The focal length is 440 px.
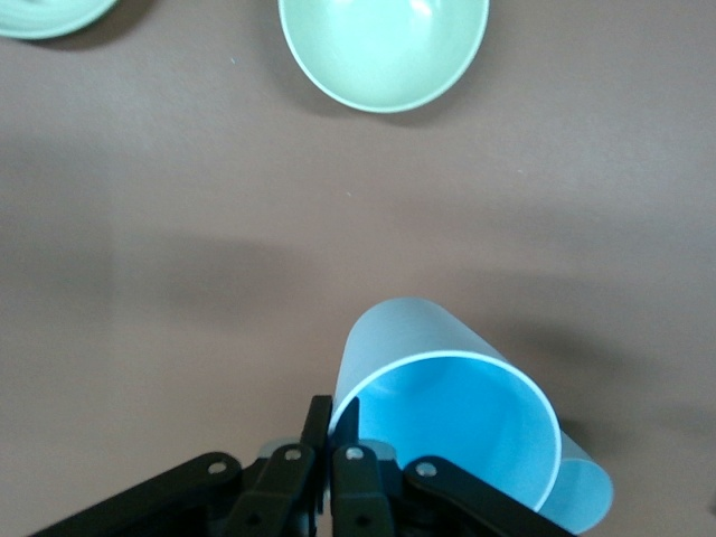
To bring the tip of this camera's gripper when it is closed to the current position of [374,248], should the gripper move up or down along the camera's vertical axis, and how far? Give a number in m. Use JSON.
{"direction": "up", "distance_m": 0.083}

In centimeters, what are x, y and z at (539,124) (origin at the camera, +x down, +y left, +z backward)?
(-12.0, -14.4, -34.8)

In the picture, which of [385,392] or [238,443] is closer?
[385,392]

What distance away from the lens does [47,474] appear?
1.401 feet

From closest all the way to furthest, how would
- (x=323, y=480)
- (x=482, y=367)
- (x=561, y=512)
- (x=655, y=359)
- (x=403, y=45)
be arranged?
(x=323, y=480) < (x=482, y=367) < (x=403, y=45) < (x=561, y=512) < (x=655, y=359)

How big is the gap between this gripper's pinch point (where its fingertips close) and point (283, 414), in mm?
267

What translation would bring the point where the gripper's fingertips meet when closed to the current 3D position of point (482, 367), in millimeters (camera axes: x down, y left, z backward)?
(-21, -63, -24)

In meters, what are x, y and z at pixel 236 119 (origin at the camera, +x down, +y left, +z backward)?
(-0.122, 0.099, -0.343)

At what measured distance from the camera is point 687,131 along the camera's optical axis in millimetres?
351

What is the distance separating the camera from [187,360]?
0.397m

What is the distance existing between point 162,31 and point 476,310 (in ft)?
1.112

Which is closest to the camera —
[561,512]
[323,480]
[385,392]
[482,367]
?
[323,480]

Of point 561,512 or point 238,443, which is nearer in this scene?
point 561,512

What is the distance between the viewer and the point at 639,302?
15.34 inches

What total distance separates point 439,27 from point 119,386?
41.0cm

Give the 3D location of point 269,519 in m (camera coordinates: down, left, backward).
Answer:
(0.049, 0.018, -0.086)

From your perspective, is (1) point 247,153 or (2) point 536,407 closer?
(2) point 536,407

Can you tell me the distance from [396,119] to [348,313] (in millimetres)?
169

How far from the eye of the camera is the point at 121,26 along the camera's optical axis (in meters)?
0.324

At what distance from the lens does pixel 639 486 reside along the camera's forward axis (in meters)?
0.442

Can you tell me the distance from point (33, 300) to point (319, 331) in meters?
0.254

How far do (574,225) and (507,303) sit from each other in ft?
0.288

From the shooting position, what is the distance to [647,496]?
1.462 ft

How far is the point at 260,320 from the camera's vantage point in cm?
38.8

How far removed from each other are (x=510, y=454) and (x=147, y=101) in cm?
35.1

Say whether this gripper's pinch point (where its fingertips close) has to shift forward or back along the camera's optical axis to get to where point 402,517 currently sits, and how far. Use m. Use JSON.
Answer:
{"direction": "back", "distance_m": 0.055}

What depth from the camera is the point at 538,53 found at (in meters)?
0.334
